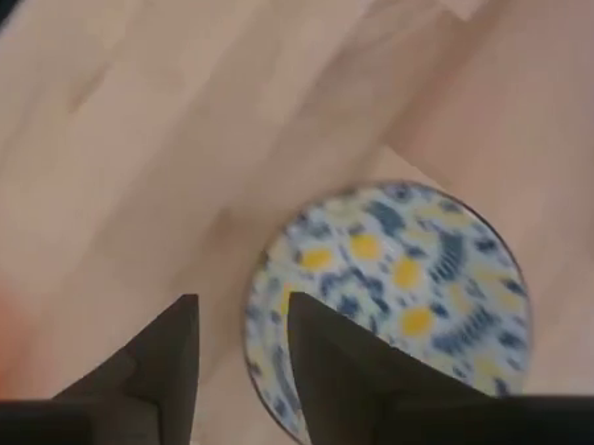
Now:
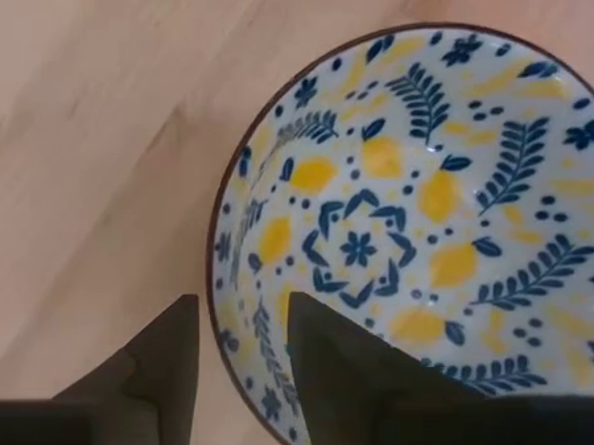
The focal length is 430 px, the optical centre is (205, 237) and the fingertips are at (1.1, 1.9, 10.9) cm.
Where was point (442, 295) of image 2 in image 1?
[408, 342]
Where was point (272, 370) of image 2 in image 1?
[282, 386]
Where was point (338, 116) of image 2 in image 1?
[331, 225]
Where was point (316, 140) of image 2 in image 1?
[317, 238]
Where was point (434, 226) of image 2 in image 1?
[404, 294]
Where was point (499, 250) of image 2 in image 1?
[446, 313]
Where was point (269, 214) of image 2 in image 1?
[285, 285]
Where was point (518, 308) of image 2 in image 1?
[457, 355]
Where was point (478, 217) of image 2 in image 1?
[433, 289]
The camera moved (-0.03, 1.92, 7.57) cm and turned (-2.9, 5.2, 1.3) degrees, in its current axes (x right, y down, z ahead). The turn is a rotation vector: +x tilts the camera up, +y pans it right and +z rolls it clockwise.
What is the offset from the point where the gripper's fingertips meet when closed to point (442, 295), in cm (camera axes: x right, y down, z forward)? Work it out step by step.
In image 1: (408, 342)
Lens distortion: small
Corrected for the turn = (408, 342) rotated by (2.9, -5.2, -1.3) degrees = (362, 312)
Parallax in x = 362 - 442 = -80 px
Pixels from centre = 362 - 205 = 157 px
Depth = (focal length * move right - pixels from centre * move ahead) / parallax = (430 * (-0.03) - 157 * 7.57) / (-80) = (-12.9 - 1188.49) / (-80) = -1201.39 / (-80) = 15.0 cm
Right of the camera = (x - centre x) * depth / focal length = (442 - 205) * 15.0 / 430 = 8.3 cm
Down from the camera = (y - centre y) * depth / focal length = (295 - 237) * 15.0 / 430 = 2.0 cm
From the fingertips = (right, down, depth) - fingertips = (8.3, 2.0, 15.0) - (1.1, 1.9, 10.9) = (7.2, 0.1, 4.1) cm
Between the fingers? no
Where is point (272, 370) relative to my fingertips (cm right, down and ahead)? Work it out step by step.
In image 1: (282, 386)
Lens distortion: small
Corrected for the turn = (282, 386) rotated by (2.9, -5.2, -1.3) degrees = (244, 359)
Parallax in x = 244 - 272 = -28 px
Pixels from centre = 244 - 205 = 39 px
Depth = (focal length * move right - pixels from centre * move ahead) / parallax = (430 * (-0.03) - 39 * 7.57) / (-28) = (-12.9 - 295.23) / (-28) = -308.13 / (-28) = 11.0 cm
Right of the camera = (x - centre x) * depth / focal length = (272 - 205) * 11.0 / 430 = 1.7 cm
Down from the camera = (y - centre y) * depth / focal length = (370 - 237) * 11.0 / 430 = 3.4 cm
From the fingertips = (right, down, depth) - fingertips = (1.7, 3.4, 11.0) - (1.1, 1.9, 10.9) = (0.6, 1.5, 0.1) cm
Between the fingers? maybe
